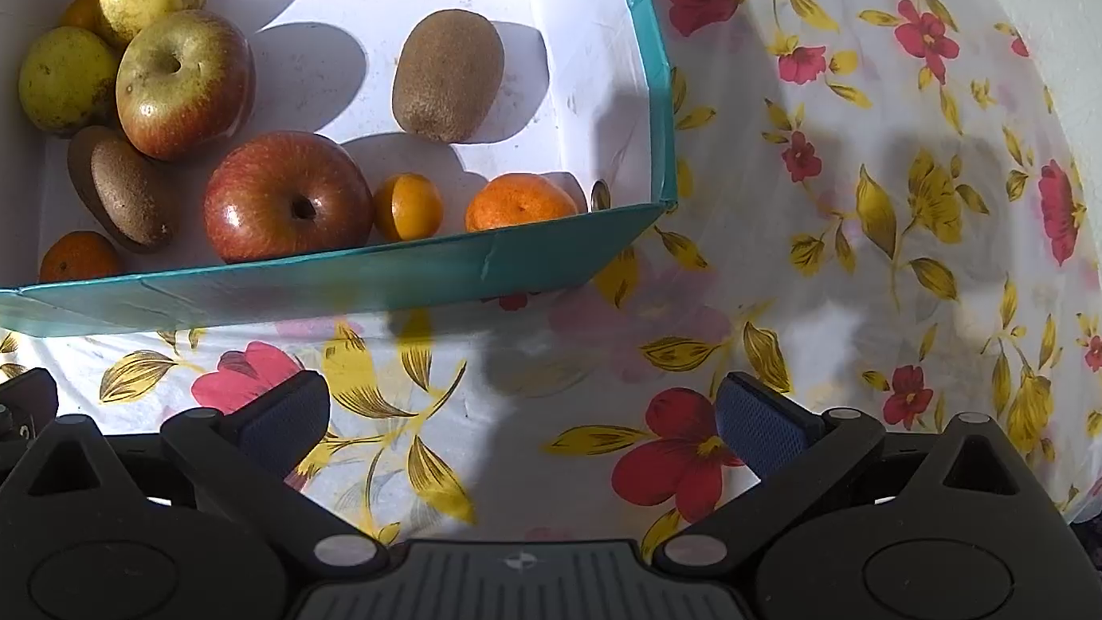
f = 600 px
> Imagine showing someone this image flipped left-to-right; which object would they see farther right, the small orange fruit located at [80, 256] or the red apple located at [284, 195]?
The small orange fruit
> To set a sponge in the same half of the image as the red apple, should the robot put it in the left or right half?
Left
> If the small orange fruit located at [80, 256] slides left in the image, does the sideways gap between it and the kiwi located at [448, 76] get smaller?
No
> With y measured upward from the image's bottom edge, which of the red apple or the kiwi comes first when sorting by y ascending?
The red apple
